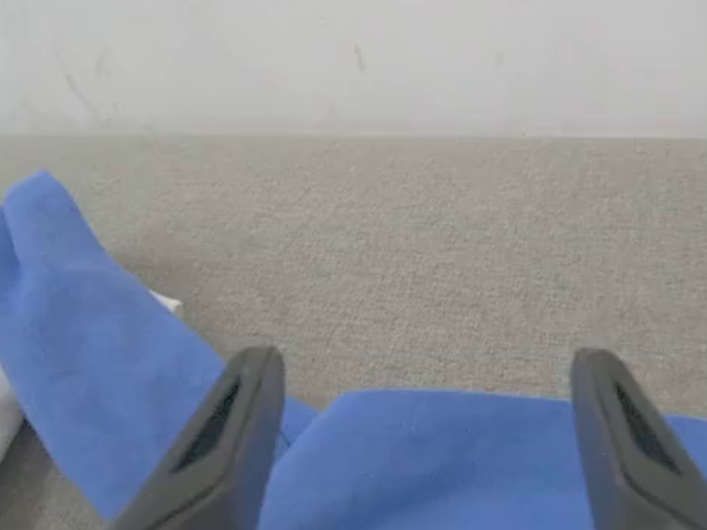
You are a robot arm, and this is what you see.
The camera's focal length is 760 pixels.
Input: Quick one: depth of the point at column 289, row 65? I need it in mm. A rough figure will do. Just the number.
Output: 600
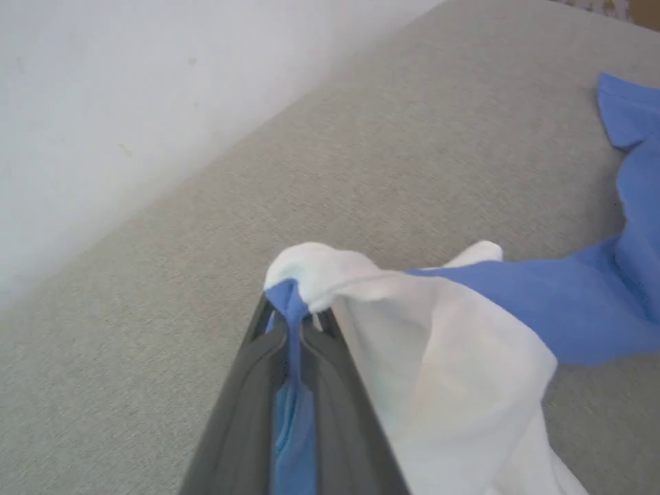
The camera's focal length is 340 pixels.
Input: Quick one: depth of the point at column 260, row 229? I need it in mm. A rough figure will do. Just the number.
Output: 286
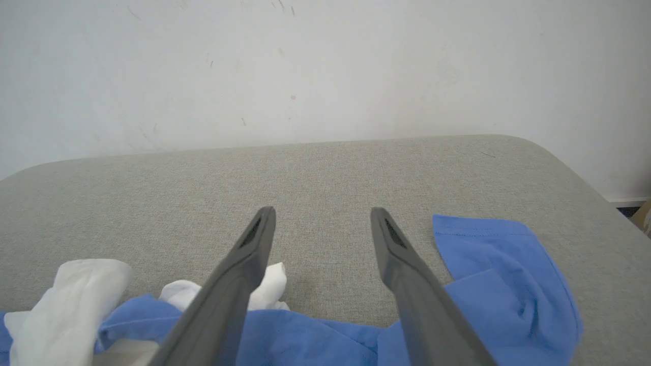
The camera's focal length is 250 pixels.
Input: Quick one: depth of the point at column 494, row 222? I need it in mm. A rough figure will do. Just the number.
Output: 256
